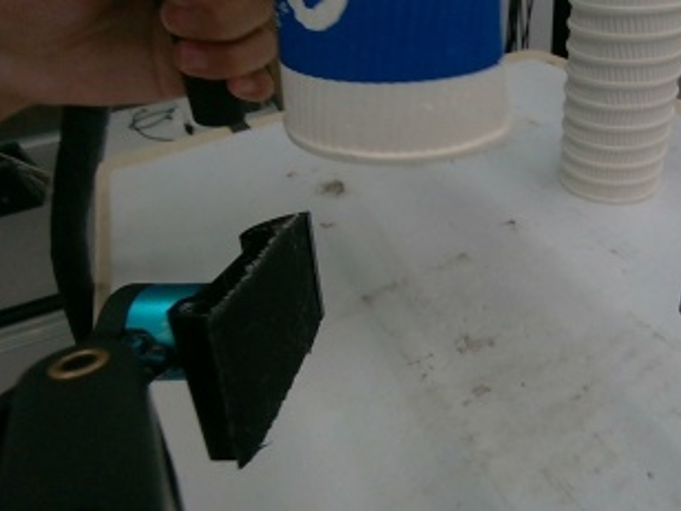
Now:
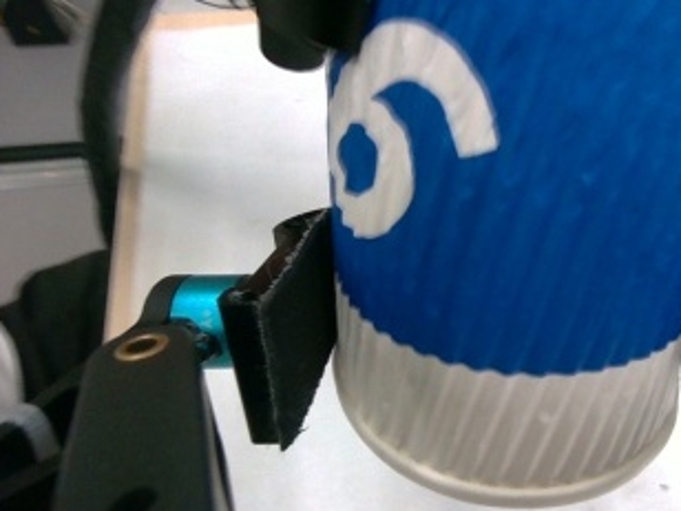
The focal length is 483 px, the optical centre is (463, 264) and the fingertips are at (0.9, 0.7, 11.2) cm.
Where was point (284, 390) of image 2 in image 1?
[241, 406]
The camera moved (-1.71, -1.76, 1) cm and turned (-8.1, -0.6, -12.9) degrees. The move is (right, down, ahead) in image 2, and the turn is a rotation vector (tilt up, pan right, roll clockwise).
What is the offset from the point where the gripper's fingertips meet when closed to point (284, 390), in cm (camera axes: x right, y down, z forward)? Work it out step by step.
In image 1: (241, 406)
Lens distortion: small
Without the rotation = (241, 406) rotated by (8.1, 0.6, 12.9) degrees = (234, 284)
Parallax in y = 284 − 390 = -106 px
Pixels from centre = 284 − 264 = 20 px
Depth = (focal length × move down − pixels from centre × move ahead) / parallax = (483 × (-1.76) − 20 × 1) / (-106) = (-850.08 − 20) / (-106) = -870.08 / (-106) = 8.2 cm
Right of the camera = (x − centre x) × depth / focal length = (284 − 463) × 8.2 / 483 = -3.0 cm
Down from the camera = (y − centre y) × depth / focal length = (390 − 264) × 8.2 / 483 = 2.1 cm
Offset = (right, down, depth) − fingertips = (-3.0, 2.1, 8.2) − (0.9, 0.7, 11.2) = (-3.9, 1.4, -3.0) cm
Between the fingers? maybe
